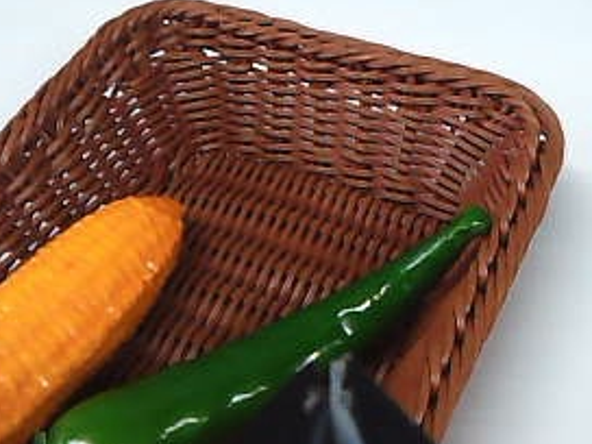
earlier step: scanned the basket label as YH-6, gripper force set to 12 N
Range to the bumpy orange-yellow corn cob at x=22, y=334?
0.317 m
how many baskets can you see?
just one
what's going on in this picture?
a brown woven basket on a pale surface holds a corn cob and a long shiny green vegetable, with a dark blurry object at the bottom edge.
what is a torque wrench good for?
it lets you tighten a bolt or nut to a specific torque.
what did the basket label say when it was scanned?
the basket label was scanned as YH-6.
